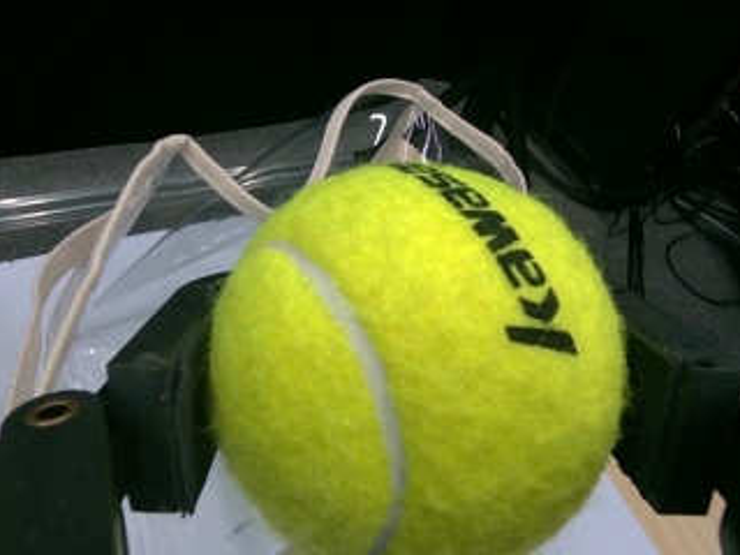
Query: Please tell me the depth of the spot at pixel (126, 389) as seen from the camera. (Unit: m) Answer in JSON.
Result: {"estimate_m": 0.068}
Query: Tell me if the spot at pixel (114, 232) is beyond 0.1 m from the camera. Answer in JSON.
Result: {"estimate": true}
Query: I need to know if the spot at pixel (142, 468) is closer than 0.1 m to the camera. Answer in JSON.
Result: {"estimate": true}
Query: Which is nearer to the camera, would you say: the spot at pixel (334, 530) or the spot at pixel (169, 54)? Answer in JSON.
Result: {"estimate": "spot at pixel (334, 530)"}
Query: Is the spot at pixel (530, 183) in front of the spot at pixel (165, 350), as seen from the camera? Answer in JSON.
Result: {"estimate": false}
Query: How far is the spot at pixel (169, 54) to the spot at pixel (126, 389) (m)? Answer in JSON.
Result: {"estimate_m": 1.235}
